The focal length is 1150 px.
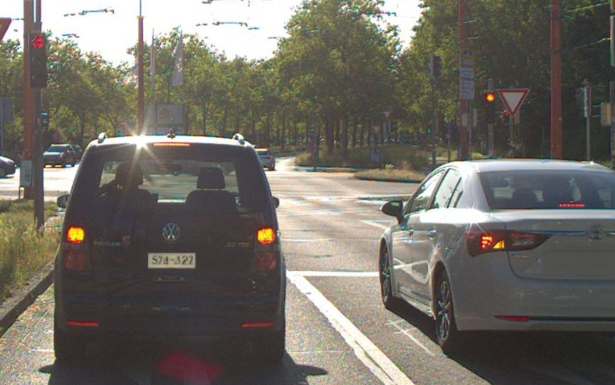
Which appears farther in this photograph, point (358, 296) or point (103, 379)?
point (358, 296)

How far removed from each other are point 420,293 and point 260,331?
2712mm

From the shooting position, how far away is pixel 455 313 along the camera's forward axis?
8.74 metres

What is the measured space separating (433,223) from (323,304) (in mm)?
2505

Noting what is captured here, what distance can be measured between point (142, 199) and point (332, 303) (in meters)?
2.93

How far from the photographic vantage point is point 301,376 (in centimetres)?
799

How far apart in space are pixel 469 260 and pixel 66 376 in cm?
310

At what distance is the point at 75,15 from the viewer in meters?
32.6

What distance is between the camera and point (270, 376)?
25.9 feet

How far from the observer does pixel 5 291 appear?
10.9m

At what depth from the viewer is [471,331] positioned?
905 cm

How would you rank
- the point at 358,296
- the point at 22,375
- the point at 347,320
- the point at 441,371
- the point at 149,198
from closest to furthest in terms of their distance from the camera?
the point at 22,375
the point at 441,371
the point at 149,198
the point at 347,320
the point at 358,296

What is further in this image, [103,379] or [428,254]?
[428,254]

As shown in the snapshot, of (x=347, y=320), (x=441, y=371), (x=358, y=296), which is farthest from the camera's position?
(x=358, y=296)

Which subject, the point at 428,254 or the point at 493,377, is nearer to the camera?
the point at 493,377

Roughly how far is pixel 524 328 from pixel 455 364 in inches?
23.0

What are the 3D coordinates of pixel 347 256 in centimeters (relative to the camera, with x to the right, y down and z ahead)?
(59, 92, 1758)

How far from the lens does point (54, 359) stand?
8459mm

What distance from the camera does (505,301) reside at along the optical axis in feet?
27.6

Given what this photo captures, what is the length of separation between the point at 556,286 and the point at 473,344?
103 centimetres

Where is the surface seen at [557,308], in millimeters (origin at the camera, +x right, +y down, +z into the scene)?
(1752, 772, 8393)

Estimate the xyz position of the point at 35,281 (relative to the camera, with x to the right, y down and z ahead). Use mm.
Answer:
(-2946, 919, 12278)

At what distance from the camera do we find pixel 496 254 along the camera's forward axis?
27.9 feet
